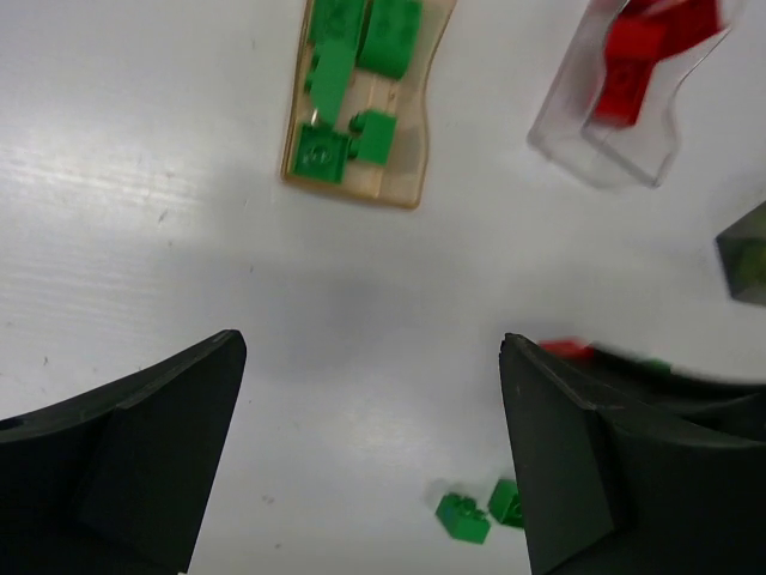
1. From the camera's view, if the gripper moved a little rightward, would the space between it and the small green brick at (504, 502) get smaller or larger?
Smaller
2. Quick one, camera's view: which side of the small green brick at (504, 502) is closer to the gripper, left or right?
Left
